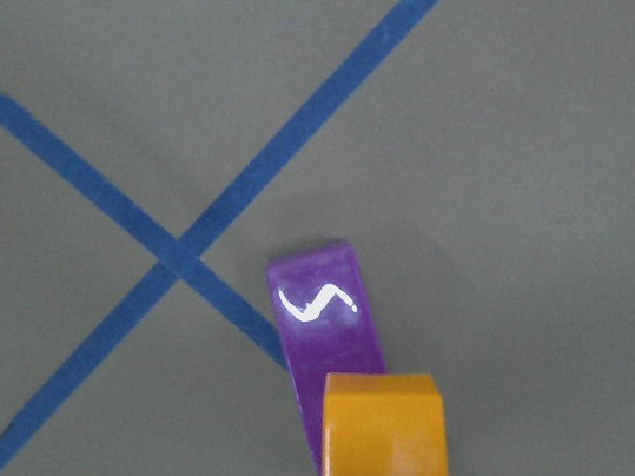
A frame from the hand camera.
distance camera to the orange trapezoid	13.6 centimeters
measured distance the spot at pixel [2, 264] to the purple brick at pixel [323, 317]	11.8 centimeters
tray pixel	can't see any tray
